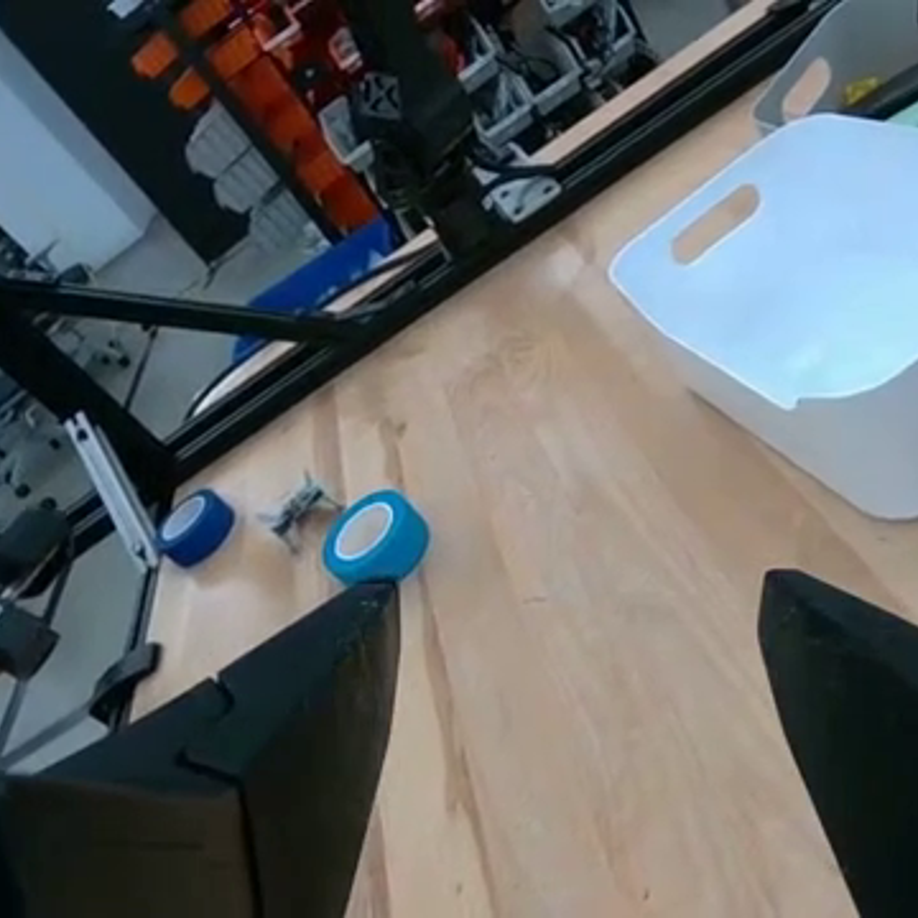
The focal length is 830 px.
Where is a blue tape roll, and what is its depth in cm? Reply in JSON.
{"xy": [378, 536], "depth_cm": 47.7}
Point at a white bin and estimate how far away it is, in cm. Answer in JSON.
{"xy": [883, 320], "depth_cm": 40.6}
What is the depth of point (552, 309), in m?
0.607
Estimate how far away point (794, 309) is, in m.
0.447
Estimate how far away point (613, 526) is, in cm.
41.6
